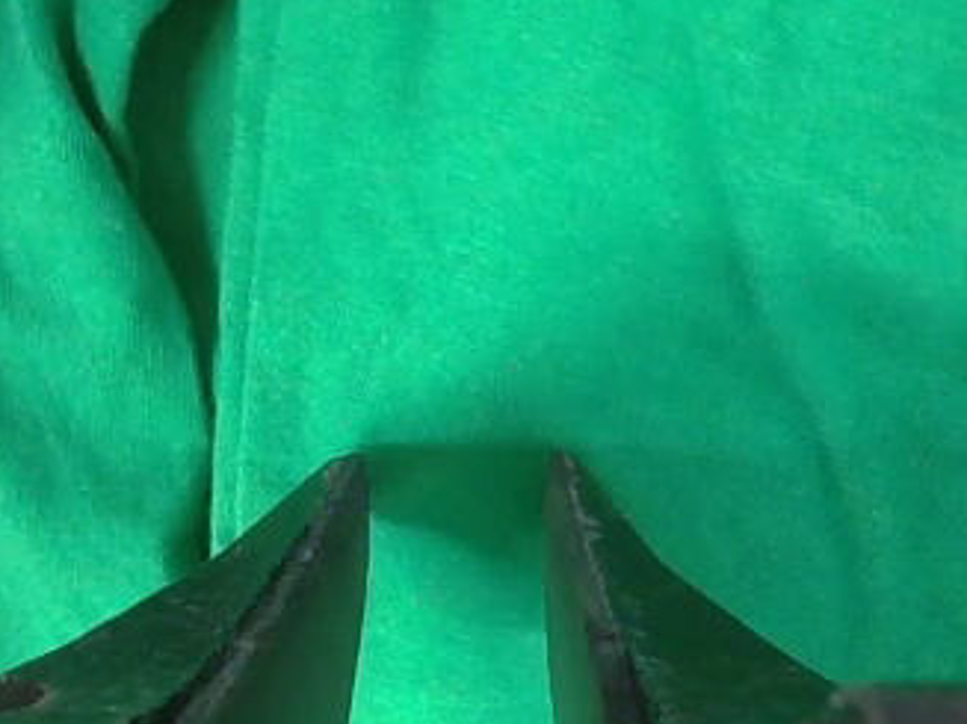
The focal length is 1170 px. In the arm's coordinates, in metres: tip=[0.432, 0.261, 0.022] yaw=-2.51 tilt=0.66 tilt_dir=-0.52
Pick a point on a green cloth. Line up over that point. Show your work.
Green cloth: at (808, 84)
Where the gripper would land: (452, 486)
Offset right in the image: about 0.041 m
Offset up in the image: about 0.051 m
Image right, in the arm's axes = (cos(yaw), sin(yaw)) = (cos(-2.51), sin(-2.51)) = (-0.807, -0.590)
Image up, in the arm's axes = (-sin(yaw), cos(yaw)) = (0.590, -0.807)
Move = offset right * image right + offset up * image up = 0.041 * (-0.807, -0.590) + 0.051 * (0.590, -0.807) = (-0.003, -0.065) m
Target = tip + move = (0.432, 0.261) + (-0.003, -0.065) = (0.429, 0.196) m
Length of the move = sqrt((-0.003)^2 + (-0.065)^2) = 0.065 m
Lined up before moving (within 0.02 m)? 0.065 >= 0.02, so no
